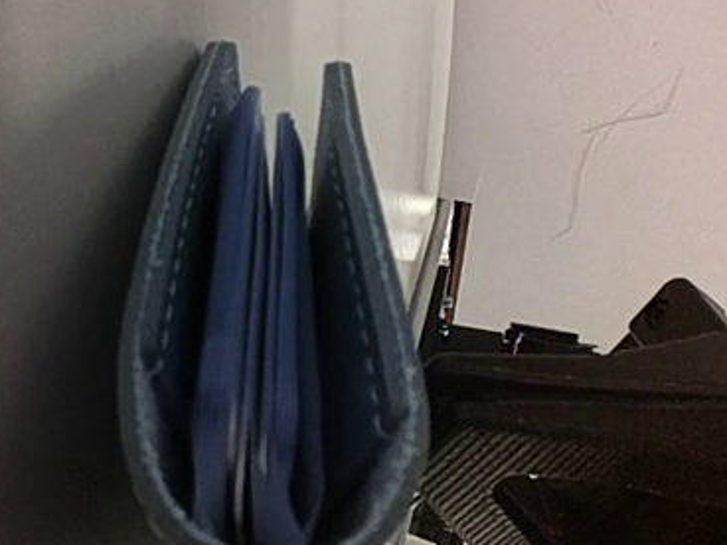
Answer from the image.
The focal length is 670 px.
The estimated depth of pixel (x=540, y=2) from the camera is 58.0 centimeters.
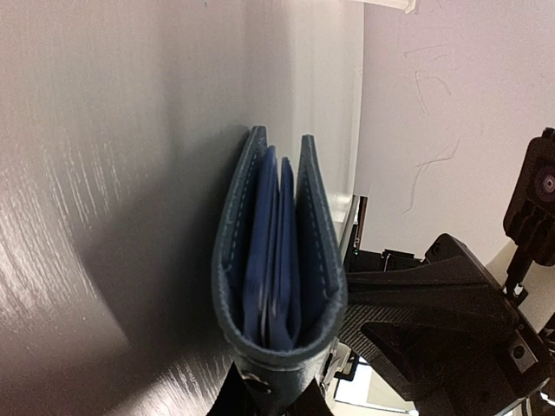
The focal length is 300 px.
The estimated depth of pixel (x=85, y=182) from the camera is 4.1 centimeters.
